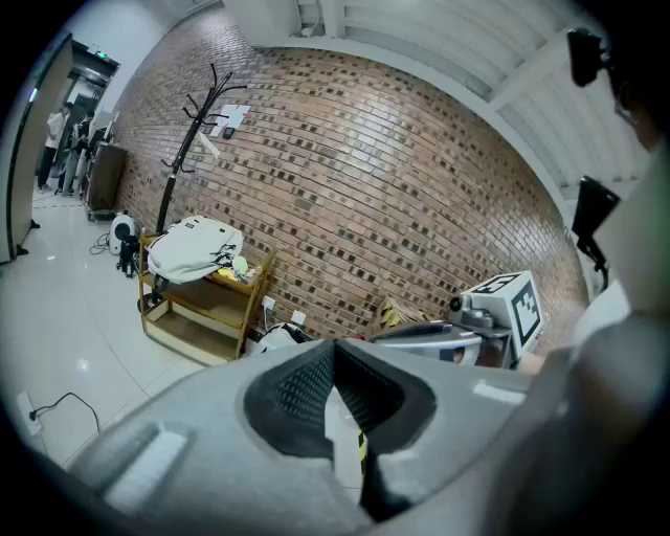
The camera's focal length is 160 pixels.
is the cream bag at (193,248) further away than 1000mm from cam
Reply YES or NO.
NO
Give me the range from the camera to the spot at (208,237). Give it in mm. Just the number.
653
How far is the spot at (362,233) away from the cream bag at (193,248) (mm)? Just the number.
896
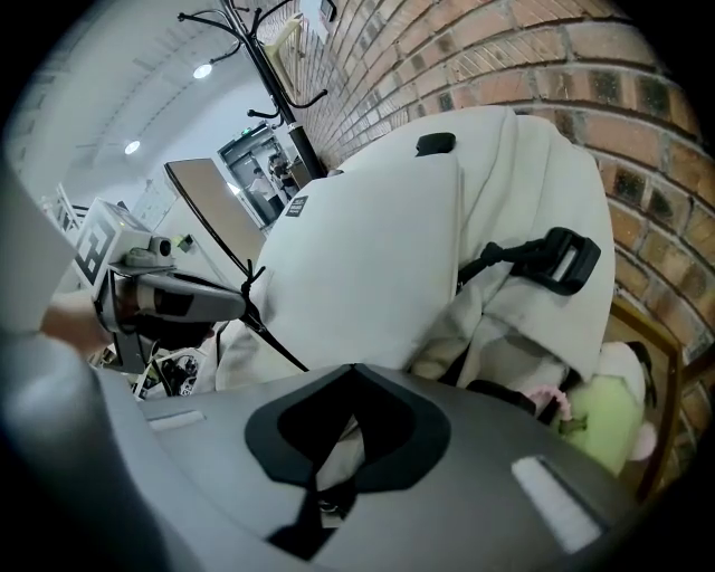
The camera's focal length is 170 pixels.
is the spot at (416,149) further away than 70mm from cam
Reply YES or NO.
YES
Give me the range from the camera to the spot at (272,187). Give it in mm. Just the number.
3793
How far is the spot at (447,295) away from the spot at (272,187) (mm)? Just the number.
5042
